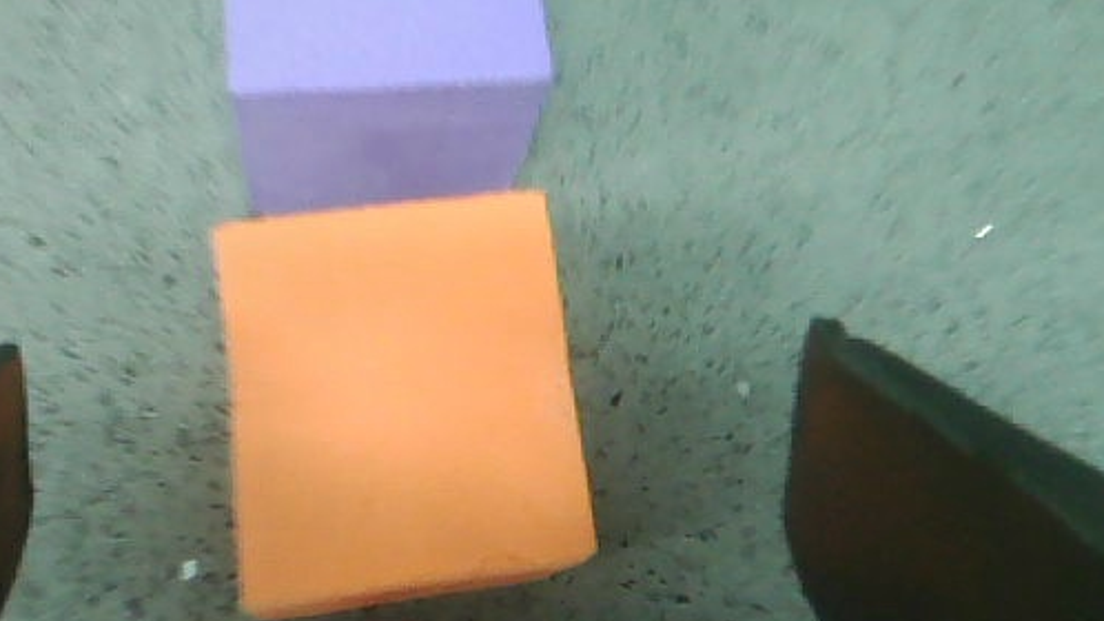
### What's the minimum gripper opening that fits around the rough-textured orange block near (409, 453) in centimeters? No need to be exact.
Something like 5 cm.

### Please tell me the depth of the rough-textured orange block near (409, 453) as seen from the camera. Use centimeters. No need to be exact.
It's about 17 cm away.

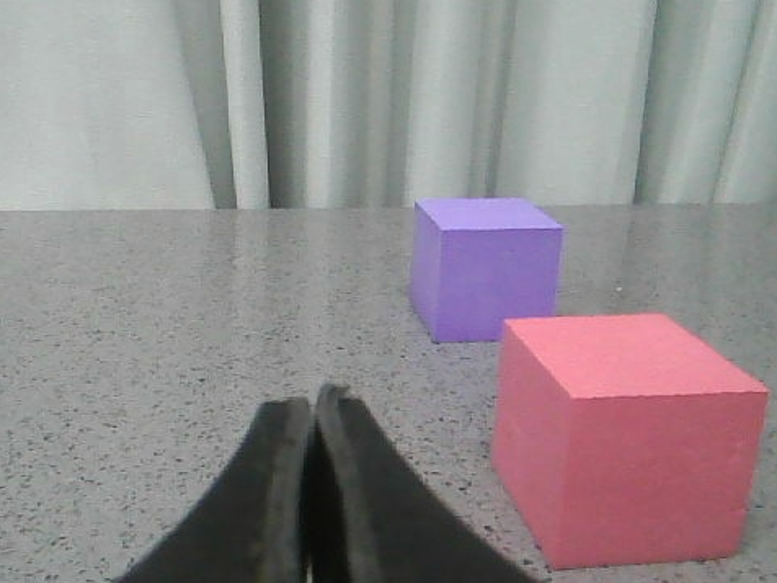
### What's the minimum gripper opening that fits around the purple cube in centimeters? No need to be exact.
Something like 8 cm.

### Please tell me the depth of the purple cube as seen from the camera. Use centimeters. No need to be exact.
It's about 39 cm away.

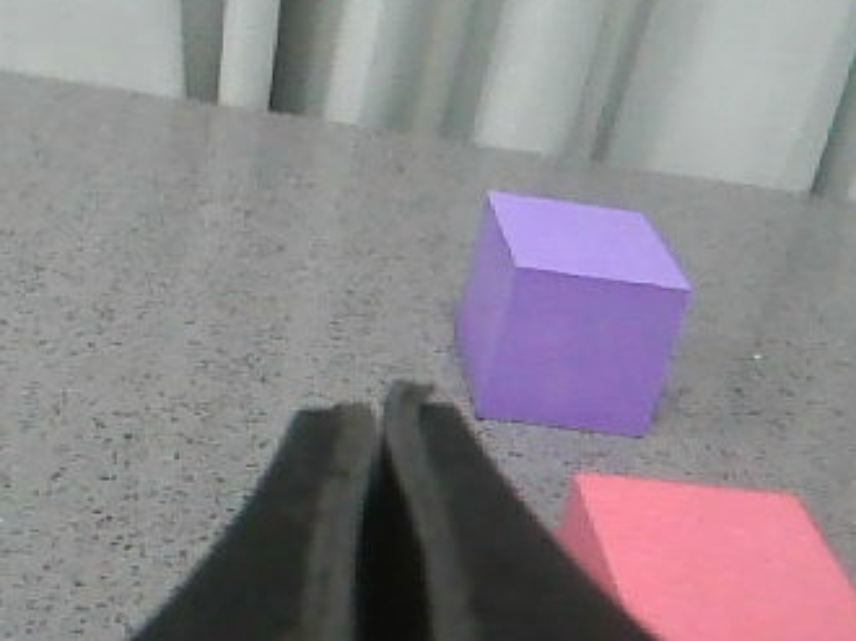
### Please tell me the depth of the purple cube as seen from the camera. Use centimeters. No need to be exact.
It's about 42 cm away.

